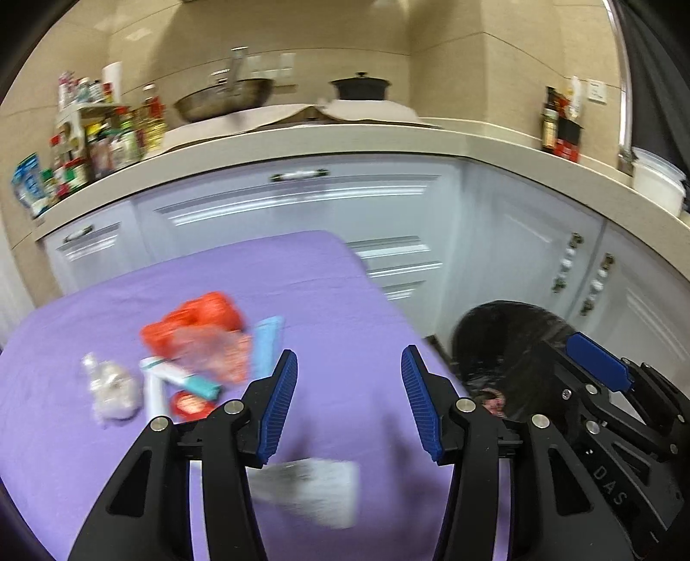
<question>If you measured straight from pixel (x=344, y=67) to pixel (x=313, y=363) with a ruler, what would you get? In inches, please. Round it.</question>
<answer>Roughly 44 inches.</answer>
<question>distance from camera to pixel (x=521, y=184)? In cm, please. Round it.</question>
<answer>It's about 43 centimeters away.</answer>
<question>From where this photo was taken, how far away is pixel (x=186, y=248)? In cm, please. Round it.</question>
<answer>Pixel (x=186, y=248) sits about 53 centimeters away.</answer>
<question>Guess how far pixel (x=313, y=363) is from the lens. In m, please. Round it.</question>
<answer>0.21 meters, roughly.</answer>
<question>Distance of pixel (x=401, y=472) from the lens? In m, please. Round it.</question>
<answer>Around 0.14 meters.</answer>
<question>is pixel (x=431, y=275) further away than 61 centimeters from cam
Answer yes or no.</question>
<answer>Yes</answer>
